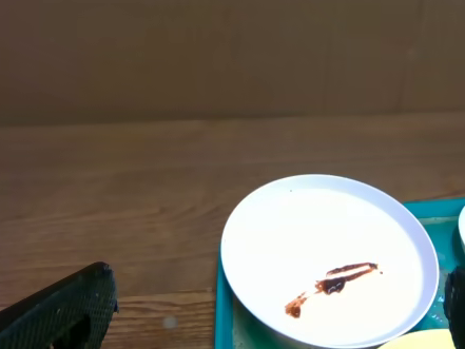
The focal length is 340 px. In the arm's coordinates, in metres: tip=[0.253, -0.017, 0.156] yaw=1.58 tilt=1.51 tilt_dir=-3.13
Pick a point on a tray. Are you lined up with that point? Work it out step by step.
Tray: at (243, 332)
Spot straight below the gripper: below the picture
Error right in the picture ≈ -0.024 m
Error up in the picture ≈ 0.091 m
Picture right, in the arm's axes = (cos(yaw), sin(yaw)) = (cos(1.58), sin(1.58)) = (-0.009, 1.000)
Picture up, in the arm's axes = (-sin(yaw), cos(yaw)) = (-1.000, -0.009)
Move = error right * picture right + error up * picture up = -0.024 * (-0.009, 1.000) + 0.091 * (-1.000, -0.009) = (-0.091, -0.025) m
New position = tip + move = (0.253, -0.017) + (-0.091, -0.025) = (0.162, -0.042) m
Distance to move = sqrt((-0.091)^2 + (-0.025)^2) = 0.094 m
Lined up (within 0.02 m)? 0.094 >= 0.02, so no
